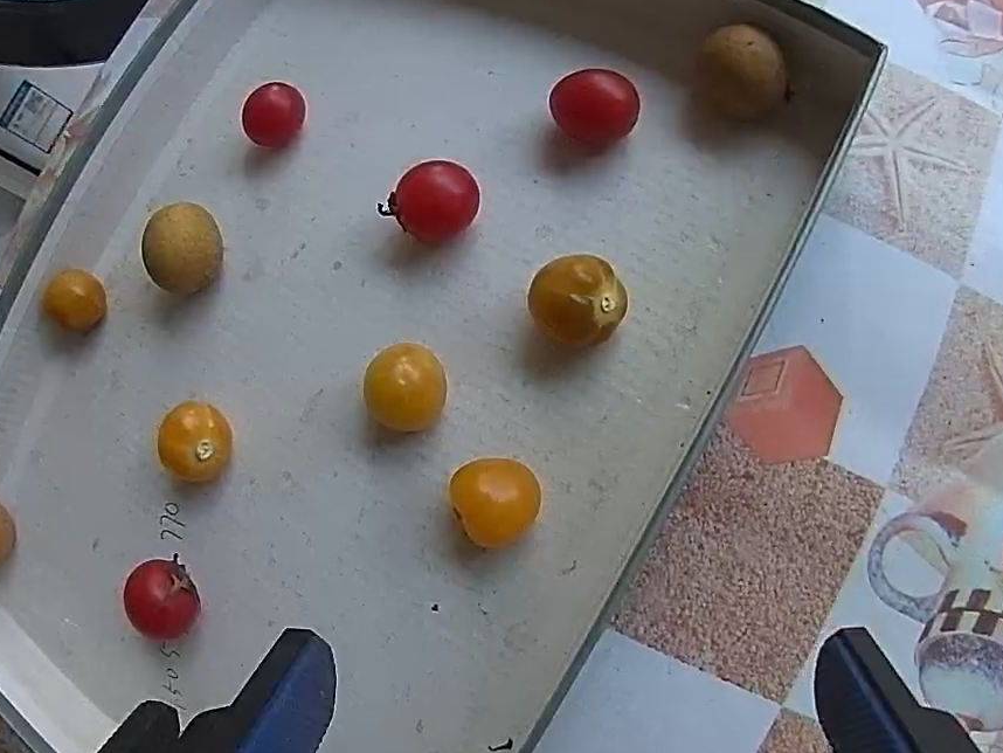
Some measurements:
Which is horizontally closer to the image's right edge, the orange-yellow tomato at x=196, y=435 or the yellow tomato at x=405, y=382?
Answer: the yellow tomato
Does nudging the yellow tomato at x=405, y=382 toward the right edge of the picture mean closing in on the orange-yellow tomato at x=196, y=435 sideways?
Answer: no
